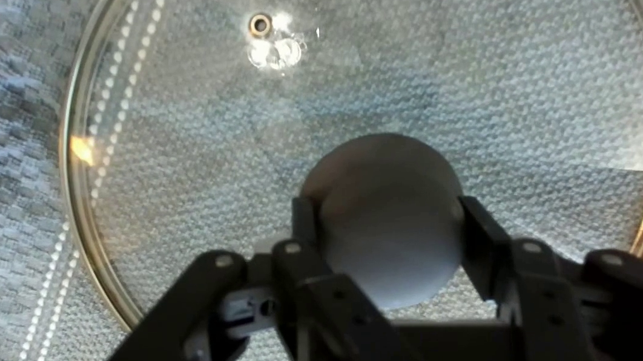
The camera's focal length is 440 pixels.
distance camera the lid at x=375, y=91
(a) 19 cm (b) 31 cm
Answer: (a) 19 cm
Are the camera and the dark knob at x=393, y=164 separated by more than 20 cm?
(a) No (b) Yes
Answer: (a) No
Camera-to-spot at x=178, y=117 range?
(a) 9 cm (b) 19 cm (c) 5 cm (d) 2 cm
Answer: (b) 19 cm
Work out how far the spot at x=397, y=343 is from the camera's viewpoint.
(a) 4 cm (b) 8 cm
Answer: (b) 8 cm
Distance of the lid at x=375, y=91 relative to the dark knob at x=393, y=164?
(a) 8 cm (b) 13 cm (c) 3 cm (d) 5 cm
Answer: (d) 5 cm
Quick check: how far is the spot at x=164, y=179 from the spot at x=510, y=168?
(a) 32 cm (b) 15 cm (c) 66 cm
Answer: (b) 15 cm
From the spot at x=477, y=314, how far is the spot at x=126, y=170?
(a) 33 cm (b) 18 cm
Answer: (b) 18 cm
